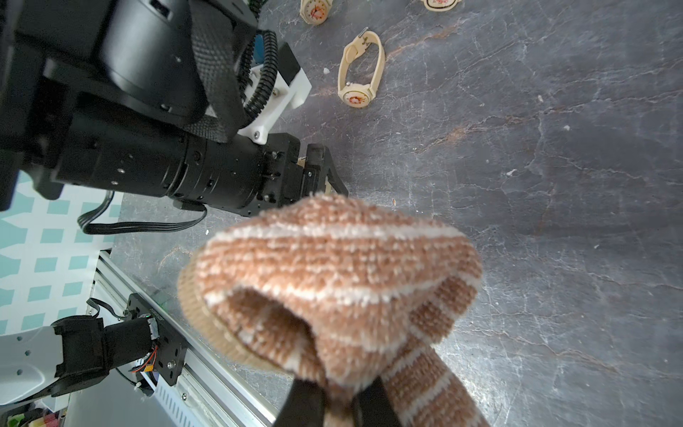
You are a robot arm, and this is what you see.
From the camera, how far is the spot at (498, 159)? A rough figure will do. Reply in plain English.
The estimated depth of the spot at (498, 159) from the camera is 21 cm.
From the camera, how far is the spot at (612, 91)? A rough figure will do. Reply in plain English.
The estimated depth of the spot at (612, 91) from the camera is 18 cm.
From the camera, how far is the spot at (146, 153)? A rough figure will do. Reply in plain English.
The estimated depth of the spot at (146, 153) from the camera is 14 cm.
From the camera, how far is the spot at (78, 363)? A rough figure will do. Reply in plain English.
The estimated depth of the spot at (78, 363) from the camera is 31 cm.
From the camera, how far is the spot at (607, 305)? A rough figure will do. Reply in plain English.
The estimated depth of the spot at (607, 305) from the camera is 17 cm.
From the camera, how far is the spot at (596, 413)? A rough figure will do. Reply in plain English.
The estimated depth of the spot at (596, 413) from the camera is 17 cm.
